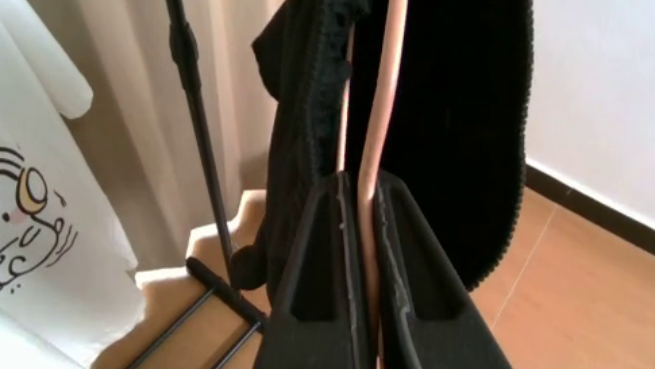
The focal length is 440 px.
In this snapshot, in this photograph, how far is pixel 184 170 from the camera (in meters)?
1.10

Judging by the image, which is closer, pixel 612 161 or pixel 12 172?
pixel 12 172

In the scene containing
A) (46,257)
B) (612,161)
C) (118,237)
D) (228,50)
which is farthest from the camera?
(612,161)

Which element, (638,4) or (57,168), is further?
(638,4)

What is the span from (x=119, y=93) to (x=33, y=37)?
0.21 m

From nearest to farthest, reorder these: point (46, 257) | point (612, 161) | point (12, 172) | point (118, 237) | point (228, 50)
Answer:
point (12, 172), point (46, 257), point (118, 237), point (228, 50), point (612, 161)

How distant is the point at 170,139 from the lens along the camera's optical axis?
101.5 centimetres

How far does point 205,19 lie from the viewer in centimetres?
82.0

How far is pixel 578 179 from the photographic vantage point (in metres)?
1.38

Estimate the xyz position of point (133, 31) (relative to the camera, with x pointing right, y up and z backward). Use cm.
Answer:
(-34.7, 27.2, -79.4)

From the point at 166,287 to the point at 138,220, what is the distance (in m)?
0.29

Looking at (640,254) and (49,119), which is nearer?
(49,119)

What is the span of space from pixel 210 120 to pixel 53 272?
0.52 meters

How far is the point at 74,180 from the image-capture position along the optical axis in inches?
25.82

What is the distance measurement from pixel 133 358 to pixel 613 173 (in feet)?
4.68

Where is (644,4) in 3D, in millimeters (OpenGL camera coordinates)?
(727, 411, -1026)

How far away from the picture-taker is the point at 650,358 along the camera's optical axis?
115.4 cm

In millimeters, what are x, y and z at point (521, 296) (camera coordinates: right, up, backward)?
(563, -325, -1258)

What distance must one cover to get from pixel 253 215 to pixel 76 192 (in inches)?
29.71

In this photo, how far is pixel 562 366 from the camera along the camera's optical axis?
1132 mm

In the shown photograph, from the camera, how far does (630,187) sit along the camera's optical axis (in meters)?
1.29

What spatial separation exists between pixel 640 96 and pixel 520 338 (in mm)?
702

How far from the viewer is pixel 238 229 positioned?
4.431 ft
